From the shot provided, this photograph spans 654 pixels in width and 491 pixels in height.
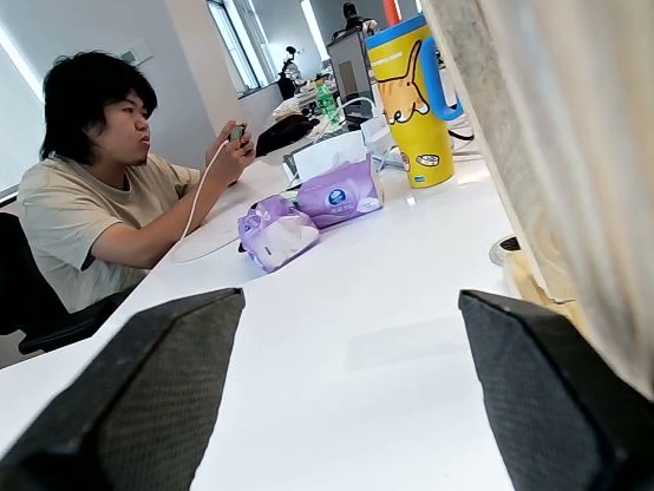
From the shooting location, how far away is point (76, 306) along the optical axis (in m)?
0.956

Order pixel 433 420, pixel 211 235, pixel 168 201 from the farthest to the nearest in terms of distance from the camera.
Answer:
1. pixel 168 201
2. pixel 211 235
3. pixel 433 420

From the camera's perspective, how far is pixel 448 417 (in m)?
0.202

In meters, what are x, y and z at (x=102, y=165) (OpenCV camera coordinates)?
(-0.551, -0.193, 0.935)

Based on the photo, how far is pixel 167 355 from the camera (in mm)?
65

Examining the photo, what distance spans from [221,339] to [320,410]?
189 mm

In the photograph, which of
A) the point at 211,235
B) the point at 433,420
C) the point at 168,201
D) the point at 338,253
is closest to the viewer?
the point at 433,420

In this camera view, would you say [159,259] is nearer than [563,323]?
No

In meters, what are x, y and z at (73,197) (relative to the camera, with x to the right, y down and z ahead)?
(-0.553, -0.102, 0.830)

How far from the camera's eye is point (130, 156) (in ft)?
3.076

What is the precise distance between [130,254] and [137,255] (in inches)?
0.58

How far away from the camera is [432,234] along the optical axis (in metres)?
0.402

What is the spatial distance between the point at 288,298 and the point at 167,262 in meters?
0.413

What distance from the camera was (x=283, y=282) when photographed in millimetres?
444

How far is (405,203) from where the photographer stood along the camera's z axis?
50.9 cm

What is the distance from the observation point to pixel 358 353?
28.2 centimetres

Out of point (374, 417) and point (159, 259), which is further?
point (159, 259)

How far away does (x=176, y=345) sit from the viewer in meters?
0.068

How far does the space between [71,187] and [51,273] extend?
243 millimetres

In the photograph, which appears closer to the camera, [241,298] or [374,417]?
[241,298]

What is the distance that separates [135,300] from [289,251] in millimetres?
293

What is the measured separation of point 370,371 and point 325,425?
5.1 cm

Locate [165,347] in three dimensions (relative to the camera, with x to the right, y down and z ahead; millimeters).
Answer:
(-29, 19, 65)
